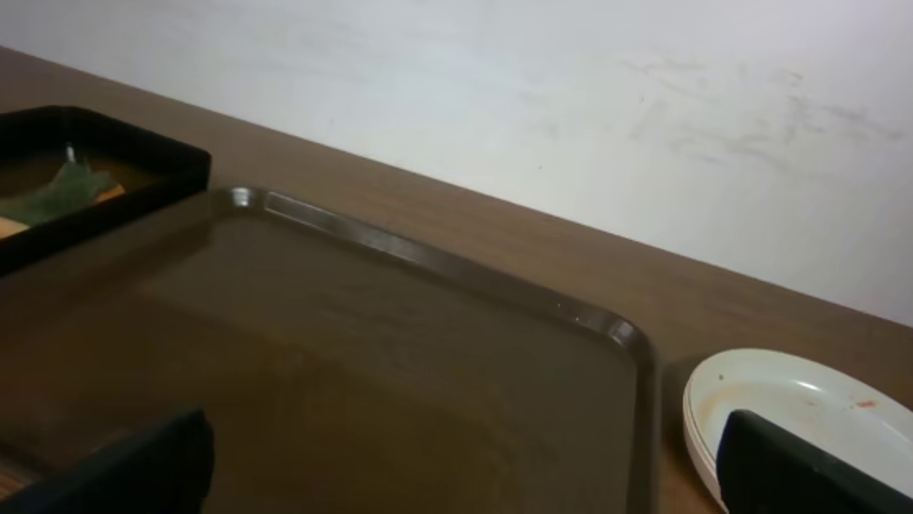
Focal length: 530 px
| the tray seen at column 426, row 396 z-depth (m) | 0.342 |
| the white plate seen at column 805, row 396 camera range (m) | 0.401 |
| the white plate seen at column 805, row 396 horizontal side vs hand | right |
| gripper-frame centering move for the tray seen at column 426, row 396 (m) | 0.025 left; 0.163 down |
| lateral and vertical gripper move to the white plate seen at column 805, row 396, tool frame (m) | 0.258 right; 0.204 down |
